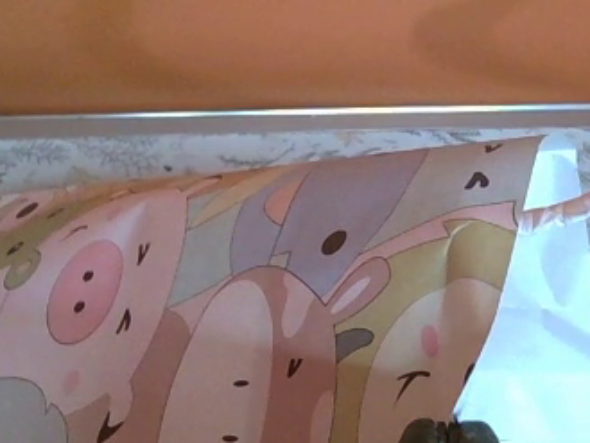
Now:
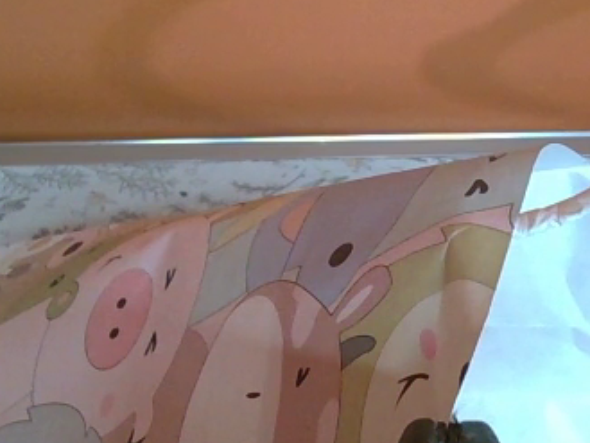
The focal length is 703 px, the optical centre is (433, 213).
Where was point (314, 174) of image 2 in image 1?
[304, 148]
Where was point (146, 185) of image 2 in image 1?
[129, 159]
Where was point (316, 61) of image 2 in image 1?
[306, 30]
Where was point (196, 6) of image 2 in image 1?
out of view
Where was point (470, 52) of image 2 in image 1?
[466, 21]
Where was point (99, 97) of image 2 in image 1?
[80, 68]
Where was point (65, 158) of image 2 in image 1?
[45, 132]
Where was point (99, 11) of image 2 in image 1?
out of view
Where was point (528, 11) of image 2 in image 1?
out of view
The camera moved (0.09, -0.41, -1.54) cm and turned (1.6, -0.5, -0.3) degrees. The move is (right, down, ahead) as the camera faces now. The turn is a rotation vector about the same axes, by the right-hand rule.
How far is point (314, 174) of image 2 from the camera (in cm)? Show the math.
In image 1: (304, 148)
Lens distortion: small
Without the rotation = (304, 148) rotated by (-1.6, 0.5, 0.3) degrees = (311, 167)
Disparity in y = 167 - 174 = -7 px, too small to triangulate
Estimated depth ≈ 48.7 cm
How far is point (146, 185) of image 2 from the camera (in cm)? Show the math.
In image 1: (129, 159)
Lens distortion: small
Without the rotation = (129, 159) rotated by (-1.6, 0.5, 0.3) degrees = (137, 177)
Disparity in x = 137 - 146 = -9 px, too small to triangulate
Estimated depth ≈ 45.3 cm
